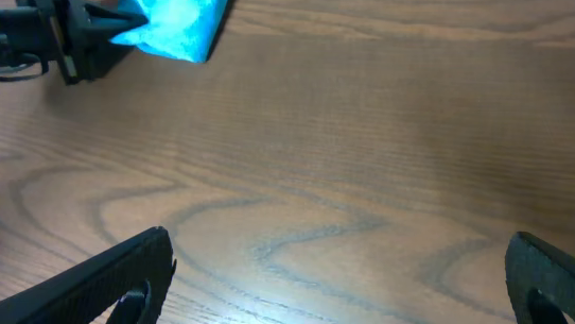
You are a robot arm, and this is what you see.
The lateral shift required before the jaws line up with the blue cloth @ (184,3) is 169 mm to the left.
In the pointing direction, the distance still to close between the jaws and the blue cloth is 329 mm.
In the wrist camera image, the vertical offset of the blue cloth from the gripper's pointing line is 42 mm up.
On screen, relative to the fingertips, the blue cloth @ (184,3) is higher.
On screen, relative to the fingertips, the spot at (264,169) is higher.
